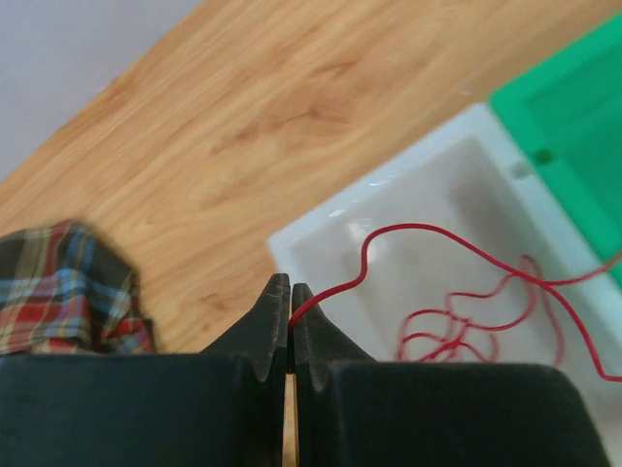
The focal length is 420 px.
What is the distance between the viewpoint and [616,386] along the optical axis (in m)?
0.213

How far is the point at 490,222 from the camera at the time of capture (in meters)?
0.245

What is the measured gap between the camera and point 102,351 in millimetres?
307

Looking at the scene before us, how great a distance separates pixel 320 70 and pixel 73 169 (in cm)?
26.2

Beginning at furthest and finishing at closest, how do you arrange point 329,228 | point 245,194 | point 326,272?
point 245,194 → point 326,272 → point 329,228

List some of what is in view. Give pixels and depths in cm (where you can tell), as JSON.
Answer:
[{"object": "red cable", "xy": [419, 227]}, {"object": "white bin", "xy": [482, 161], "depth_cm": 19.3}, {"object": "green bin", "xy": [613, 117], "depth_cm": 22.7}]

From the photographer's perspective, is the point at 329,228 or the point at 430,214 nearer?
the point at 329,228

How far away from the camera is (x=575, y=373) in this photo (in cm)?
22.0

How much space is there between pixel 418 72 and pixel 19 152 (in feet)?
1.306

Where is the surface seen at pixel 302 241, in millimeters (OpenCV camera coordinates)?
(-4, 4, 210)

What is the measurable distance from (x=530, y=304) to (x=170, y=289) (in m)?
0.255

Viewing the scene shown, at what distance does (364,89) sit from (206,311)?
0.199 meters

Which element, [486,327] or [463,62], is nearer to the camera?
[486,327]

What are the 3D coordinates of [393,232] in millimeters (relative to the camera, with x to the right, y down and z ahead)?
(51, -1, 266)

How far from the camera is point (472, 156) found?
19.7 cm

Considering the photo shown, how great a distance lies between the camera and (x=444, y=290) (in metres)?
0.251

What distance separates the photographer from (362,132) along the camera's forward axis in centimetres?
28.6

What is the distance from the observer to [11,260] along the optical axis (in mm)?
350
